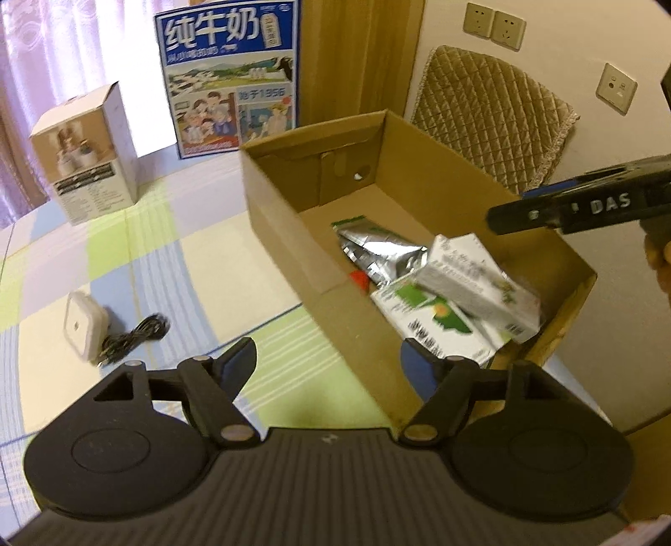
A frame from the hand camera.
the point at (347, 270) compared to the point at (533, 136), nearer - The point at (347, 270).
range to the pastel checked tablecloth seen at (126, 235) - 0.379 m.
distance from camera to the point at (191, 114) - 0.440 m.
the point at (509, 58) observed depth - 0.530 m.
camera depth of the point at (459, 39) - 0.604 m.
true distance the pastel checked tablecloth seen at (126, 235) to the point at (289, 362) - 0.299 m.
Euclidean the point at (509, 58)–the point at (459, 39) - 0.150 m.
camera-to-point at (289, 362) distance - 0.294 m.
